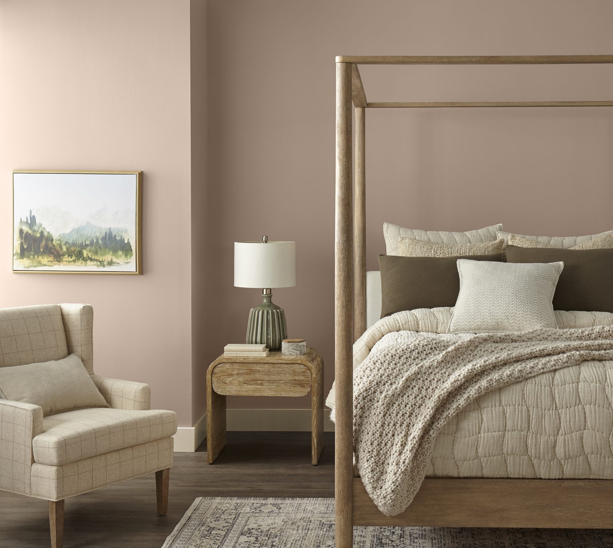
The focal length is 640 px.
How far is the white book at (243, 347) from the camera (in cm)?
359.4
